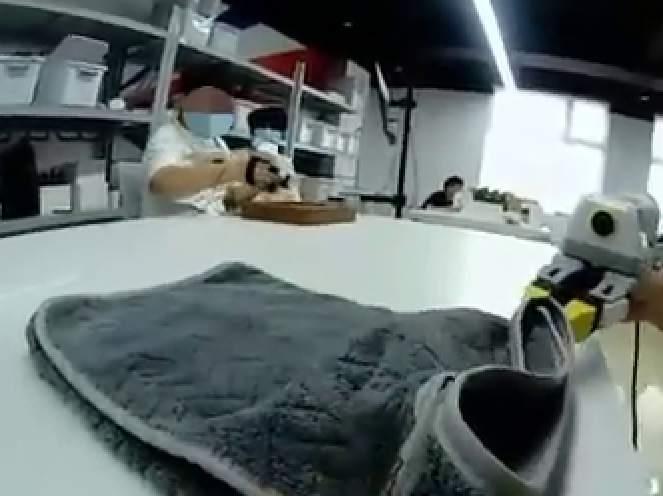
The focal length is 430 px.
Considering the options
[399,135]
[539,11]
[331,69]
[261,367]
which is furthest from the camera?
[399,135]

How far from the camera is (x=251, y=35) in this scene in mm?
3972

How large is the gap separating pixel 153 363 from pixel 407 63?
5677 mm

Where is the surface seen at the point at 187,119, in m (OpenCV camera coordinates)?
(-0.600, -0.544, 1.628)

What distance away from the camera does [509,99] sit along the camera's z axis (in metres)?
5.48

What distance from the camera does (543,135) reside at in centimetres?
527.5

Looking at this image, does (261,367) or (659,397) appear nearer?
(261,367)

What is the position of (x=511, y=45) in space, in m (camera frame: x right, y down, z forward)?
(2.046, -2.594, 4.444)

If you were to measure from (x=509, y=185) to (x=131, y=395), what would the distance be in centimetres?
594.0

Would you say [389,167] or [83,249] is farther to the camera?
[389,167]

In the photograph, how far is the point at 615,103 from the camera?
15.553 feet

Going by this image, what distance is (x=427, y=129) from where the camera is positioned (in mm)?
5966

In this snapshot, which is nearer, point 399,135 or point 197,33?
point 197,33

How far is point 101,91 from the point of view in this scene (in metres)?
2.56

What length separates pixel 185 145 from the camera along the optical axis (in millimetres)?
1560

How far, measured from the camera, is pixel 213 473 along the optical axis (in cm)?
13.1

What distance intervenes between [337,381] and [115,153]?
122.05 inches

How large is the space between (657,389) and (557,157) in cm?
397.3

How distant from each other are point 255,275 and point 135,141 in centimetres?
295.4

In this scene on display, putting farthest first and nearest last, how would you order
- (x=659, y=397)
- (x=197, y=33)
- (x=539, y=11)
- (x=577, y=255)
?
(x=539, y=11), (x=197, y=33), (x=659, y=397), (x=577, y=255)

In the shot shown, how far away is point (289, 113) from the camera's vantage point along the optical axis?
3.68 meters

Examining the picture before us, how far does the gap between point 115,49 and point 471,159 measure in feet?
15.56

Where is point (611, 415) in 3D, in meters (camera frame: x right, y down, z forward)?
(0.182, 0.104, 0.216)
